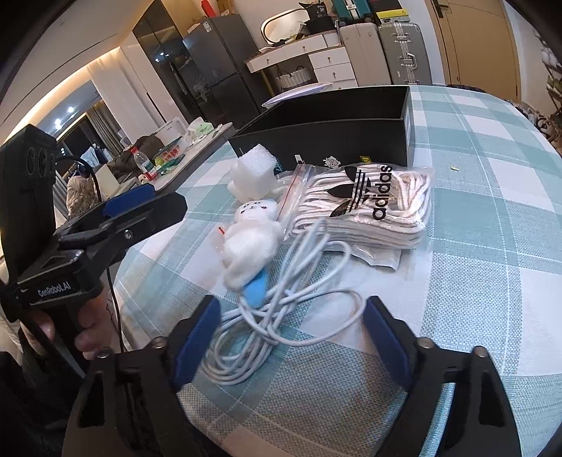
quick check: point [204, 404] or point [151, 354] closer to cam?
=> Point [151, 354]
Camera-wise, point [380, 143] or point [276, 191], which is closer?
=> Point [380, 143]
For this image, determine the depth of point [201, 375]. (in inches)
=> 5.0 inches
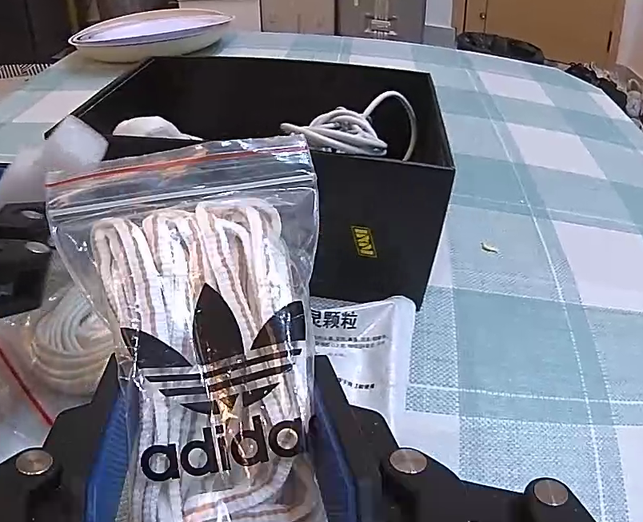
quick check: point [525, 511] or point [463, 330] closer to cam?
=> Point [525, 511]
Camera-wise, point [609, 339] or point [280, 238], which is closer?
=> Point [280, 238]
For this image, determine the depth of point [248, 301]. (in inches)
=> 4.7 inches
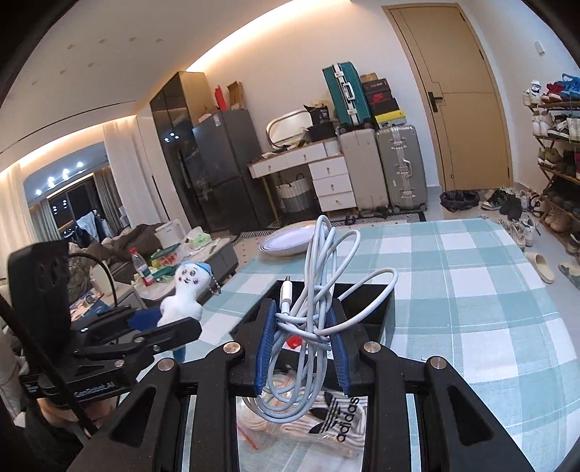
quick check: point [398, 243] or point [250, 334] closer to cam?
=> Point [250, 334]
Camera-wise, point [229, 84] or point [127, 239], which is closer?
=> Point [127, 239]
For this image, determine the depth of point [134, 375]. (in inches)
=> 3.6 inches
